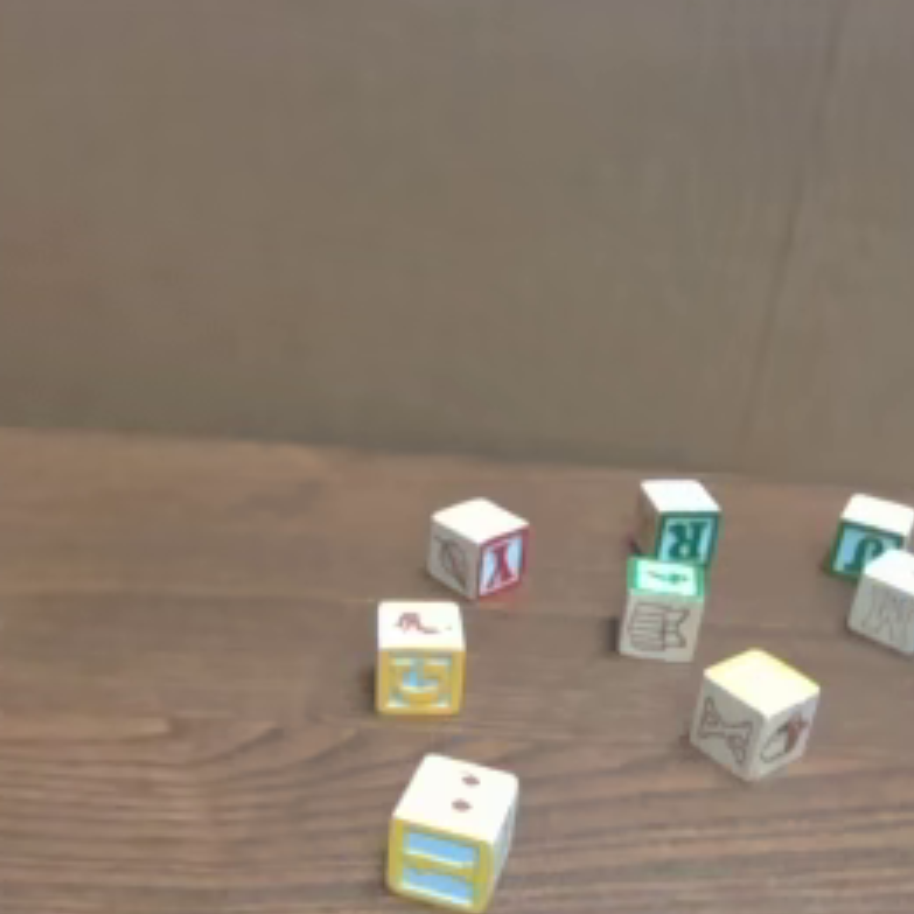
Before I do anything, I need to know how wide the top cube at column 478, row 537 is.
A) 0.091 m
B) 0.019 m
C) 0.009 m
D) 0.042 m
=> D)
